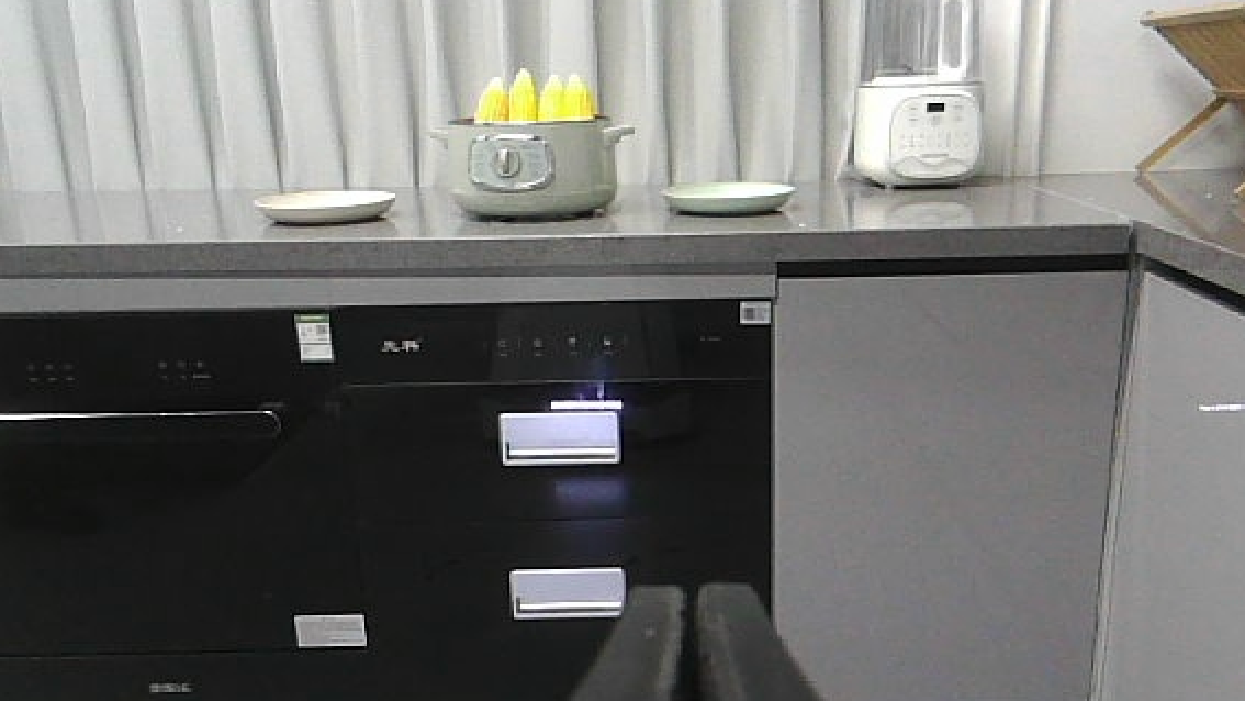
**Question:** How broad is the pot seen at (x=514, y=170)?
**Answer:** 12 cm

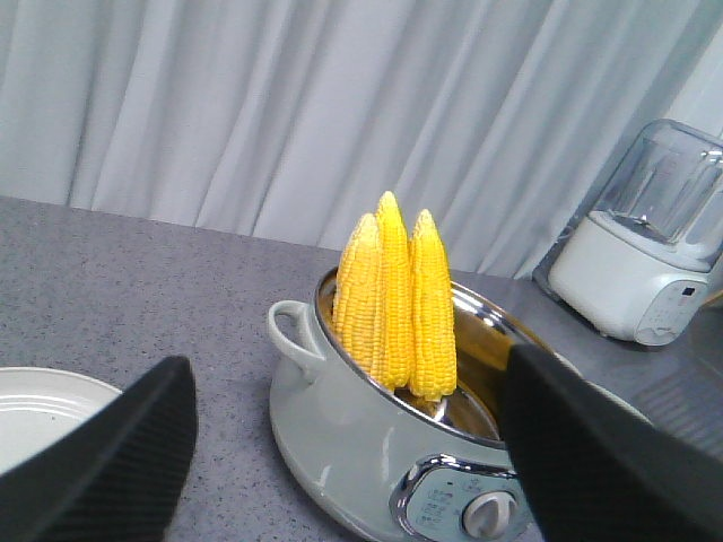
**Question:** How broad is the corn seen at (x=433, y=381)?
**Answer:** 4 cm

